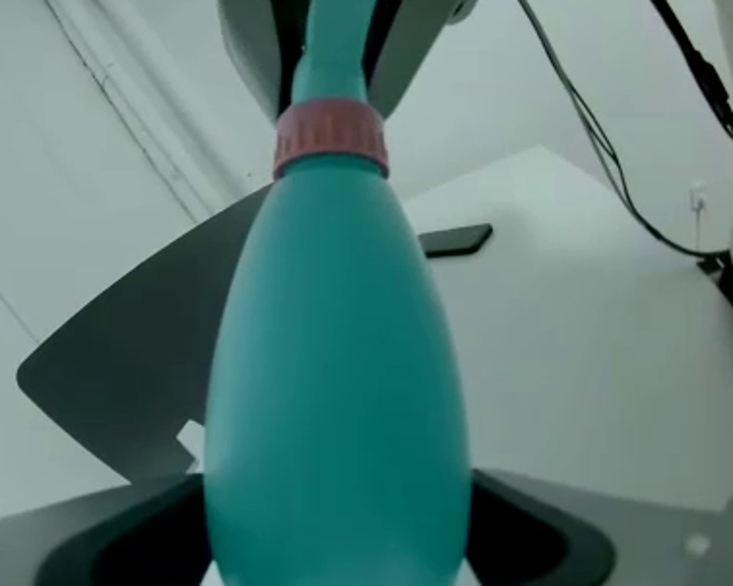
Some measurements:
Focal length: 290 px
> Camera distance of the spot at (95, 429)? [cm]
Depth: 21.6 centimetres.
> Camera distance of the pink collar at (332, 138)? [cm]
Depth: 7.8 centimetres.
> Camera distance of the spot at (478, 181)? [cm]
Depth: 72.9 centimetres.
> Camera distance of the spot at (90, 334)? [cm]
Depth: 24.3 centimetres.
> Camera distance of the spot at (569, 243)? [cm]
Depth: 34.2 centimetres.
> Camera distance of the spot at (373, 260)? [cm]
Depth: 7.1 centimetres.
